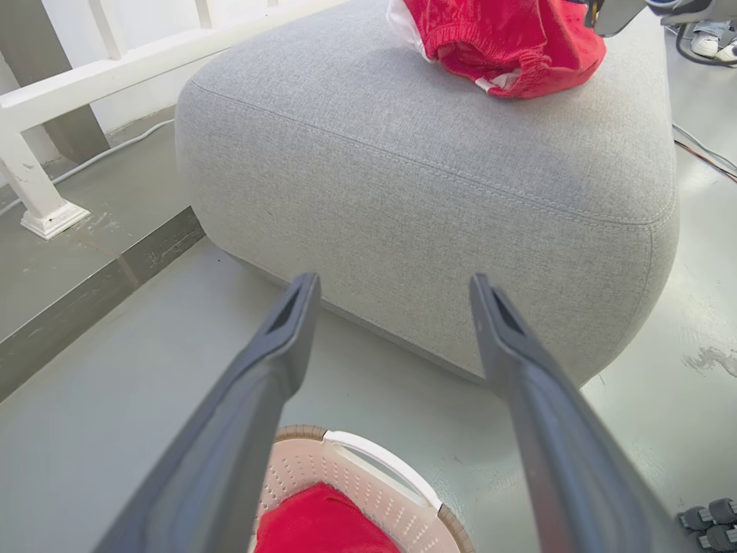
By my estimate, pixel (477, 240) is 0.31 m from the camera.
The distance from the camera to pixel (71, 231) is 0.57 m.
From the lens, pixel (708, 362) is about 0.56 m away.
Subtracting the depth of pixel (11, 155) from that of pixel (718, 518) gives -0.16 m.
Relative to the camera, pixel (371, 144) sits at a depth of 0.32 m.
